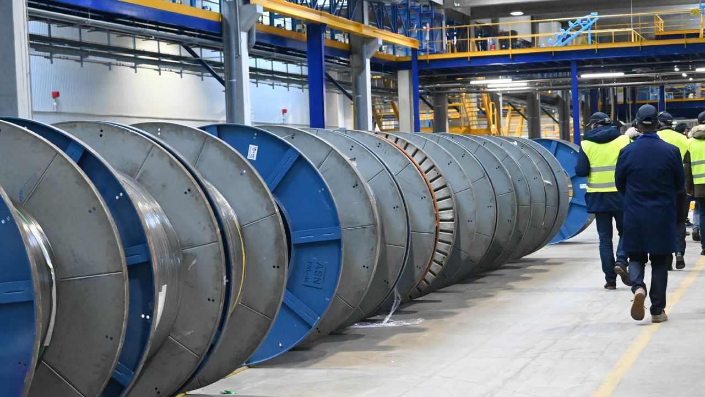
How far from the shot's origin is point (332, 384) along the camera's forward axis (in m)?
5.75

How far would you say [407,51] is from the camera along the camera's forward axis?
30.8m

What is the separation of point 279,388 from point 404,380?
0.82 meters

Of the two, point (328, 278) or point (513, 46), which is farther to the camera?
point (513, 46)

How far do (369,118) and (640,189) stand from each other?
1877cm

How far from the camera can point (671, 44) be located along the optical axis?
27.2 meters

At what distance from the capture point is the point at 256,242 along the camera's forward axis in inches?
224

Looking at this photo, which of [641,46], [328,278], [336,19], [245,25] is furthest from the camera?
[641,46]

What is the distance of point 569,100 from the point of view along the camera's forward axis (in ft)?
154

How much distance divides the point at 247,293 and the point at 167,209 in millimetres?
953

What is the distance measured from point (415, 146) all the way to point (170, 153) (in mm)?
4298

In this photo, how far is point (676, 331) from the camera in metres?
6.96

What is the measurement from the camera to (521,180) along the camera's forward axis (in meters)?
11.2

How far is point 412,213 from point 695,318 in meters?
2.63

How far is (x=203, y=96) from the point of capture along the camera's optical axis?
21688 mm

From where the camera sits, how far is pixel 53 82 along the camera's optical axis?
16.9 metres

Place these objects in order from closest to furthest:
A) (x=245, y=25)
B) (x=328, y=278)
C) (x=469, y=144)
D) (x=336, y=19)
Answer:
(x=328, y=278) → (x=469, y=144) → (x=245, y=25) → (x=336, y=19)

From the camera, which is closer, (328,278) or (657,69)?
(328,278)

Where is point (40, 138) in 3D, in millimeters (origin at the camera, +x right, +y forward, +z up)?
(-1410, 3984, 270)

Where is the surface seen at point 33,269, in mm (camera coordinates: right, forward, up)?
(-1302, 3598, -291)

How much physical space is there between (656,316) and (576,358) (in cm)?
151

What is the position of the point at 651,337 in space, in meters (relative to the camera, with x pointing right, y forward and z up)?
(2.30, 6.79, -1.07)

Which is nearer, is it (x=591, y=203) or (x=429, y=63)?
(x=591, y=203)
